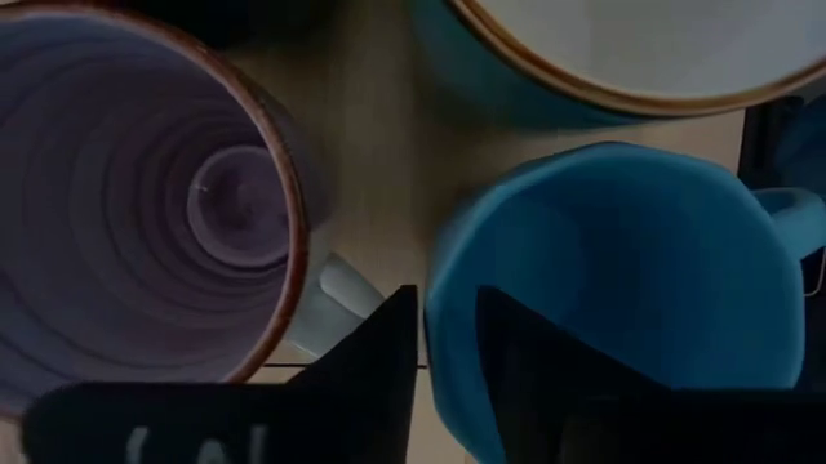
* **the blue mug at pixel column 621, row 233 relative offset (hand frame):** 0.06 m to the right, 0.01 m up and 0.04 m forward.
